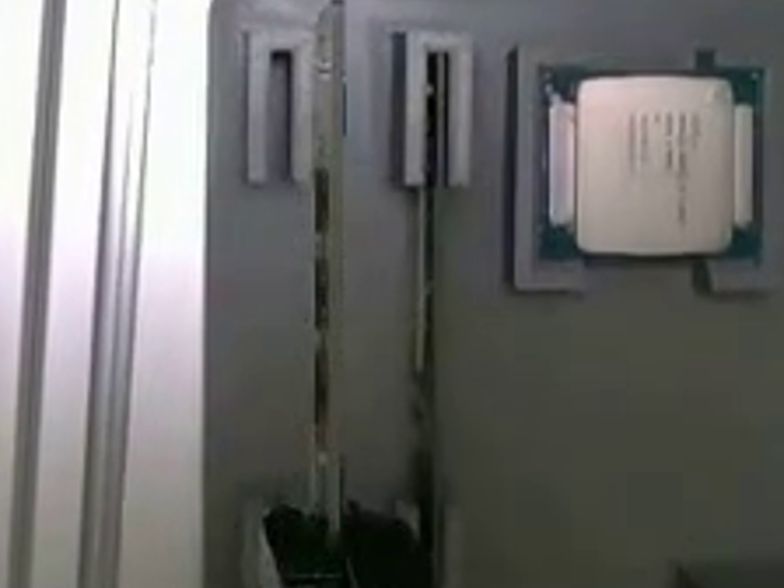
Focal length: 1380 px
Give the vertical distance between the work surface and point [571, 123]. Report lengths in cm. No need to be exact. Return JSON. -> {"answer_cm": 2}
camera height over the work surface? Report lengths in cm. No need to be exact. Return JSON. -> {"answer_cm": 35}
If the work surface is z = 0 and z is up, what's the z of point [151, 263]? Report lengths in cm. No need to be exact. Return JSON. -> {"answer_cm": 0}
